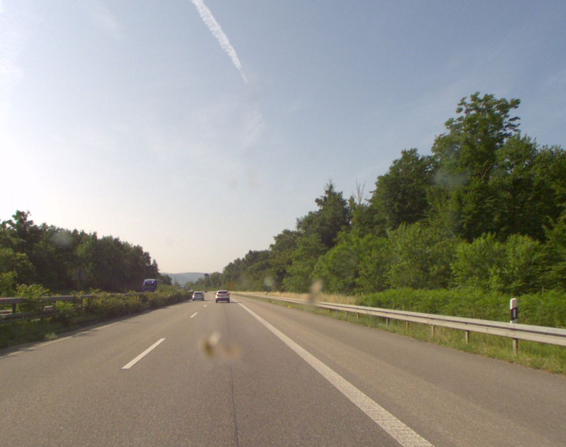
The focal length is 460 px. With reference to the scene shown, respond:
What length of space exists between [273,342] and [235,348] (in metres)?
1.83

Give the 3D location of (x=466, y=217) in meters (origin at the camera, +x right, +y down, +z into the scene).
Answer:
(14.04, -0.23, 39.35)

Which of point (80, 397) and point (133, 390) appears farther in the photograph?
point (133, 390)

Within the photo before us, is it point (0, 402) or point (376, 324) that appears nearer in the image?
point (0, 402)

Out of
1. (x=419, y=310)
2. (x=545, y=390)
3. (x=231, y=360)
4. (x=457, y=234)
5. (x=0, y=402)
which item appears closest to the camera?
(x=0, y=402)

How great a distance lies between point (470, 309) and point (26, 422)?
45.4 ft

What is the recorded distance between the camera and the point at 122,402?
5.89m

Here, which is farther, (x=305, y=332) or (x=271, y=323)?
(x=271, y=323)

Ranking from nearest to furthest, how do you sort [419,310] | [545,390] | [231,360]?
1. [545,390]
2. [231,360]
3. [419,310]

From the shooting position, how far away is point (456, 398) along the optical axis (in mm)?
6600

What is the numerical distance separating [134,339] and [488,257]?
21949 millimetres

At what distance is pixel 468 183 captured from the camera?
4130 centimetres

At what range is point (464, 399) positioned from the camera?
21.7 feet

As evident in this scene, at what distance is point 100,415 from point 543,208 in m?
59.2

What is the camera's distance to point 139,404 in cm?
581

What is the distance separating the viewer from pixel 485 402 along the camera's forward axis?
6399 mm

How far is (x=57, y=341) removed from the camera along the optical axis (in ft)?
43.9

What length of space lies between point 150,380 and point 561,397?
20.2 ft

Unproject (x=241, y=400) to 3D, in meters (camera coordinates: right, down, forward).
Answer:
(-0.60, 2.44, 6.23)

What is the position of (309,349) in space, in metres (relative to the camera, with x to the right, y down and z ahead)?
(0.64, 3.26, 12.03)

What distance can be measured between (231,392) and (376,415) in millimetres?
2253

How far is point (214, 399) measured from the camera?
6247 mm

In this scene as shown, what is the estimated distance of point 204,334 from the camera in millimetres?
15959
